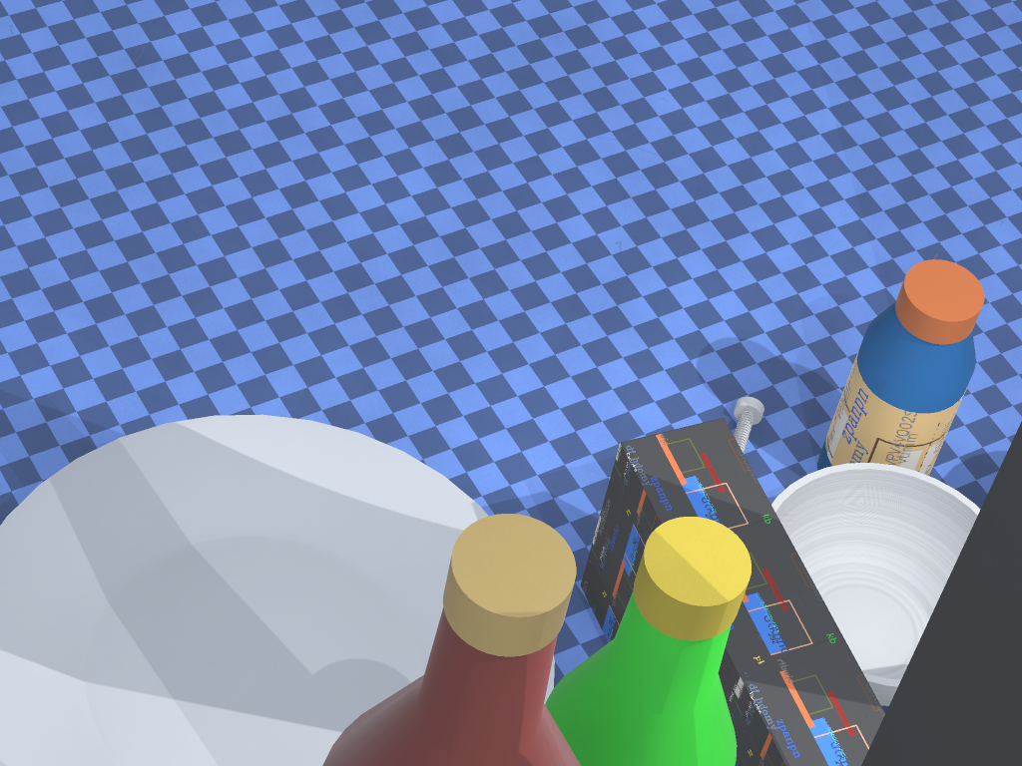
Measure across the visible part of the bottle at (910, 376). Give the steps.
Actual size ≈ 4.2 cm
Edges: (856, 355), (962, 396)
Size in pixels = √((962 − 856)² + (396 − 355)²) = 114 px
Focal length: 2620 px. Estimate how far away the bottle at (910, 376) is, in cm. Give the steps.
Distance from the camera = focal length × actual size / size in pixels = 2620 × 4.2 / 114 = 96.5 cm
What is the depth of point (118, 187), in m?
1.09
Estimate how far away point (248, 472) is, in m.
0.99
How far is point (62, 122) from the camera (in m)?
1.11
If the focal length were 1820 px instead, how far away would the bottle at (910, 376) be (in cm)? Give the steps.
Distance from the camera = focal length × actual size / size in pixels = 1820 × 4.2 / 114 = 67.1 cm
